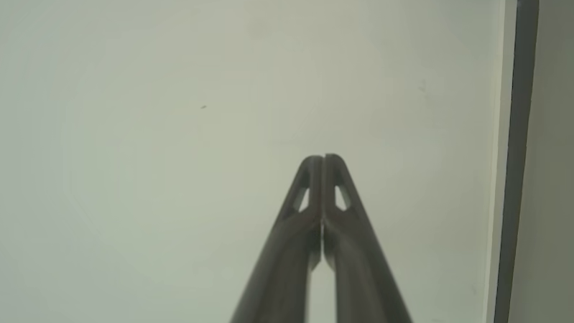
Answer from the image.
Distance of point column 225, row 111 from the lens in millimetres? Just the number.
586

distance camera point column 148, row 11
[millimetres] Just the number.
519

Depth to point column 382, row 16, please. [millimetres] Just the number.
529

